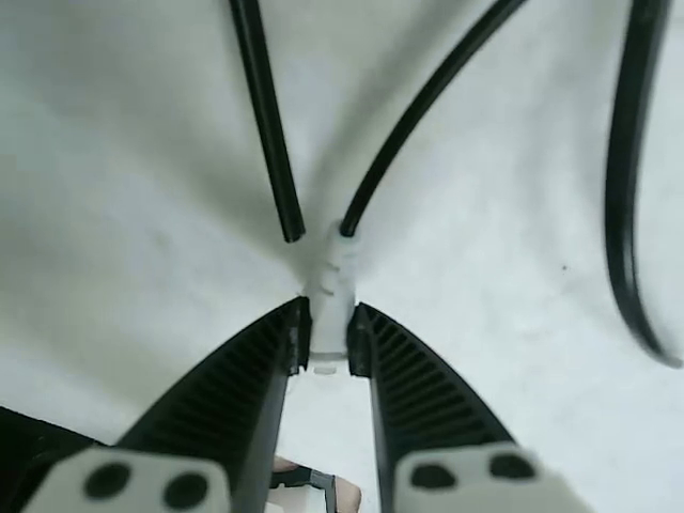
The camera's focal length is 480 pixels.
farther one between the small white plug at (329, 280) and point (52, 394)	point (52, 394)
point (190, 44) depth estimate	9.0 cm
point (612, 252) or point (174, 336) farther away	point (174, 336)
depth reading for point (26, 62)	9.7 cm
point (612, 252) / the small white plug at (329, 280) distance	6.3 cm
point (507, 177) range from camera	10.2 cm
